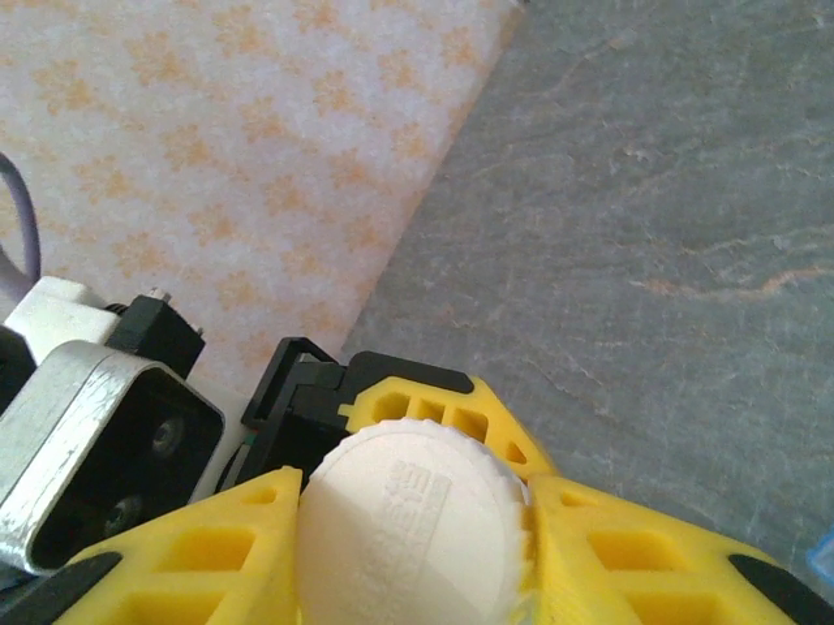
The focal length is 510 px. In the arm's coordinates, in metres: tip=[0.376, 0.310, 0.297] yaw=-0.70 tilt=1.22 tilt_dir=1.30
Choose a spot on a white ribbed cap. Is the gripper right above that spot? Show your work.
White ribbed cap: pixel (412, 537)
Where the gripper would land: (424, 499)
Gap right in the picture ≈ 0.008 m (measured parallel to the ground, though from here the point appears left of the landing spot)
Gap up in the picture ≈ -0.008 m
Picture right, in the arm's axes = (cos(yaw), sin(yaw)) = (cos(-0.70), sin(-0.70)) = (0.765, -0.644)
Picture up, in the arm's axes = (-sin(yaw), cos(yaw)) = (0.644, 0.765)
Move = gap right × picture right + gap up × picture up = 0.008 × (0.765, -0.644) + (-0.008) × (0.644, 0.765) = (0.001, -0.011) m
New position = tip + move = (0.376, 0.310) + (0.001, -0.011) = (0.377, 0.299) m
Distance to move = √(0.001² + (-0.011)²) = 0.011 m
Lined up (within 0.02 m)? 0.011 < 0.02, so yes
